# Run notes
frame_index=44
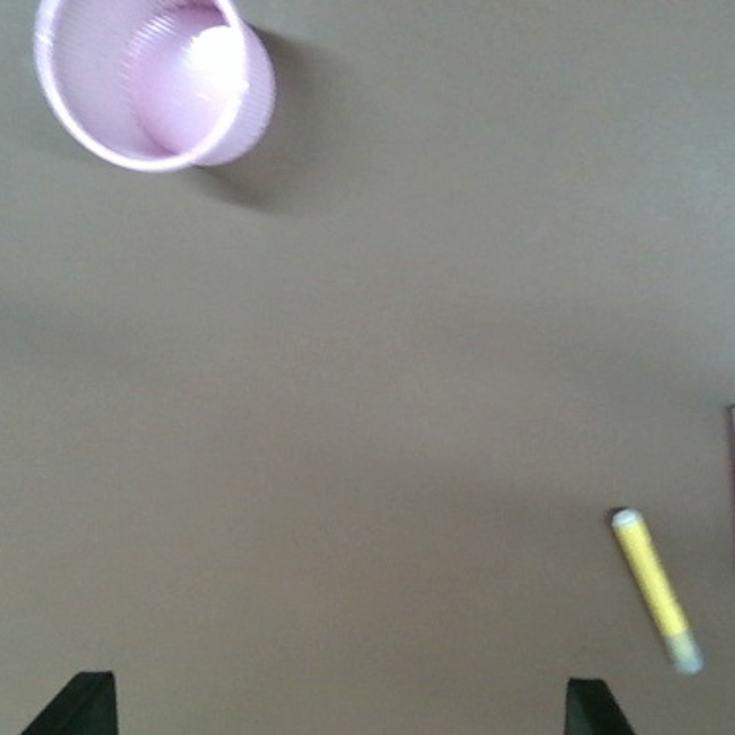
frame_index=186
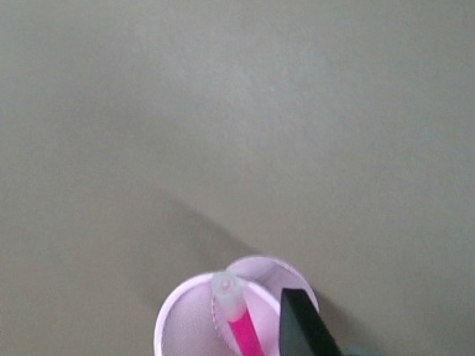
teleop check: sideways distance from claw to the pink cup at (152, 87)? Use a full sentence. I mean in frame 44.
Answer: The side offset from the fingertips to the pink cup at (152, 87) works out to 11.7 centimetres left.
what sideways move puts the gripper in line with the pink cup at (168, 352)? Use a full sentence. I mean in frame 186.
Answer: The arm's lateral step to align the jaws with the pink cup at (168, 352) is 1.0 centimetres right.
